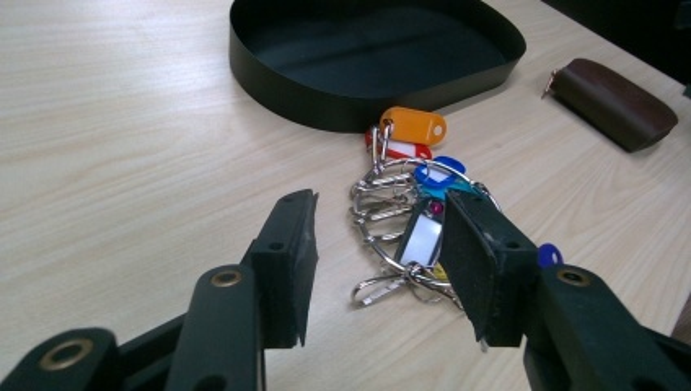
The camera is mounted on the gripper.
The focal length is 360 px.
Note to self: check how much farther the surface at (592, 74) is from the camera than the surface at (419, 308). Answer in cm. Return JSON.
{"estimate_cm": 16.6}
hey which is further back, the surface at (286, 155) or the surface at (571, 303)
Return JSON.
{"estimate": "surface at (286, 155)"}
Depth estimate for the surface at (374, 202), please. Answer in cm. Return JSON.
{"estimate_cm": 20.7}
